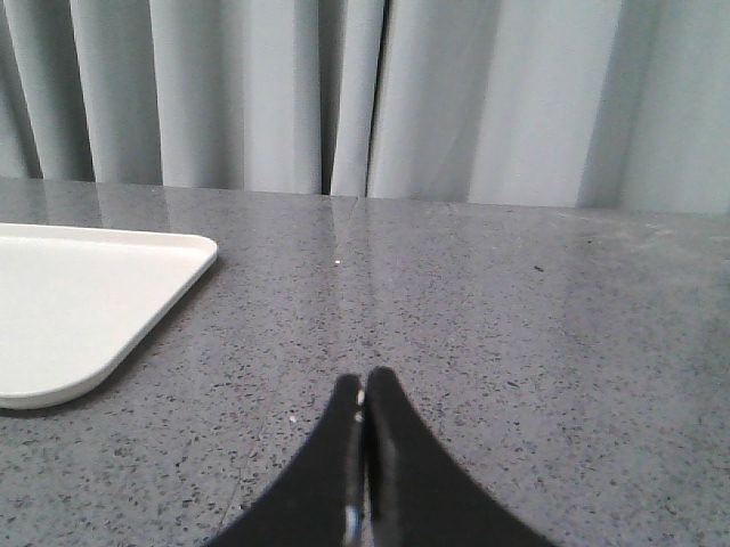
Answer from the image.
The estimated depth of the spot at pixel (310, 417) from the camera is 26.8 cm.
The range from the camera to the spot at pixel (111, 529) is 20.5 cm.
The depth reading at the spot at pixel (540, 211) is 61.1 cm.
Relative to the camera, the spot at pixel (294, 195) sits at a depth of 63.8 cm.
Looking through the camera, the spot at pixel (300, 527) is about 6.4 cm away.
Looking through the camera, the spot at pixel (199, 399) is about 27.8 cm away.
